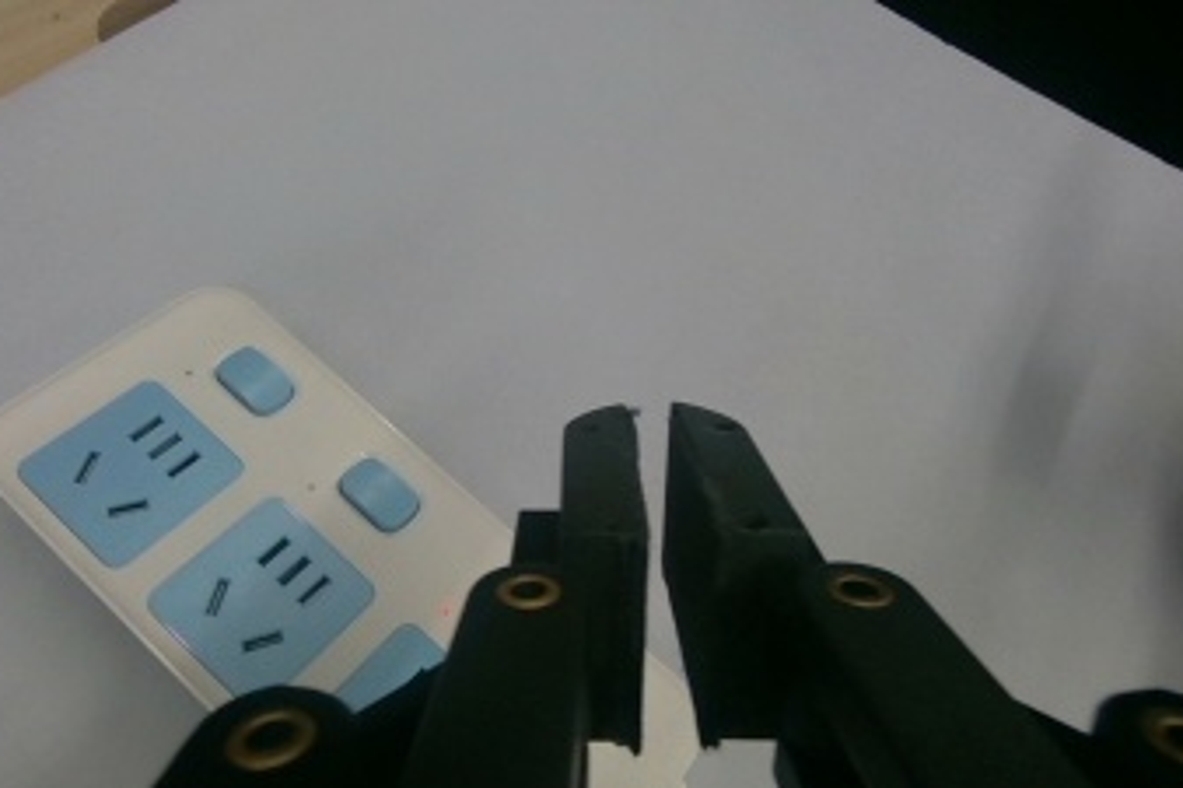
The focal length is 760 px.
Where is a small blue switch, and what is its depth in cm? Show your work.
Location: (250, 376)
Edges: (232, 357), (282, 406)
Apparent size = √((282 − 232)² + (406 − 357)²) = 70 px
Physical size ≈ 1.8 cm
Distance from the camera = focal length × physical size ÷ apparent size = 760 × 1.8 ÷ 70 = 19.5 cm
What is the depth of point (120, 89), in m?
0.25
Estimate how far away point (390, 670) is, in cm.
16.0
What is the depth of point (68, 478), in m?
0.16
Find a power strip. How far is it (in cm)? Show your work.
Location: (281, 544)
Edges: (133, 631), (349, 388)
Apparent size = √((349 − 133)² + (631 − 388)²) = 325 px
Physical size ≈ 7.0 cm
Distance from the camera = focal length × physical size ÷ apparent size = 760 × 7.0 ÷ 325 = 16.4 cm
